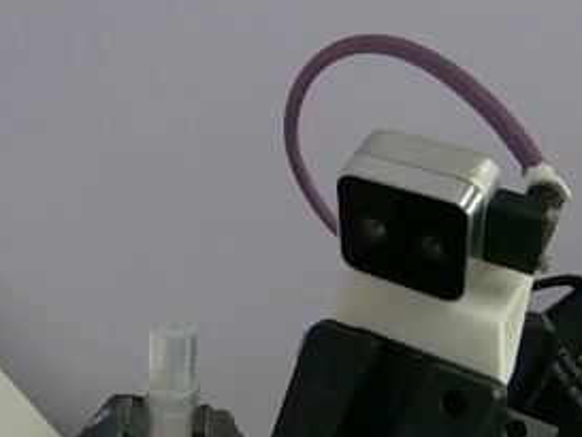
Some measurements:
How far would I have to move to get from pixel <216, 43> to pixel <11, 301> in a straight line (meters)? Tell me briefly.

Close to 0.310 metres.

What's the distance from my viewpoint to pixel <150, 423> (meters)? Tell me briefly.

Depth: 0.130 metres.

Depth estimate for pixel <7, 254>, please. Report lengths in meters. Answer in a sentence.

Its depth is about 0.780 metres.

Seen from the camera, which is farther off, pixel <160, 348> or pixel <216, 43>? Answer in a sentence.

Pixel <216, 43> is the farther one.

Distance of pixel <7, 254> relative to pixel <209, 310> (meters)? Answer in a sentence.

I get 0.201 metres.

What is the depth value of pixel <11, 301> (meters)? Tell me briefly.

0.787 metres, roughly.

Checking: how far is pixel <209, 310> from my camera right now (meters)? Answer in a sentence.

Pixel <209, 310> sits about 0.785 metres away.

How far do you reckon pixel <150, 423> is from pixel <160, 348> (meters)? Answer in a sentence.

They're about 0.013 metres apart.

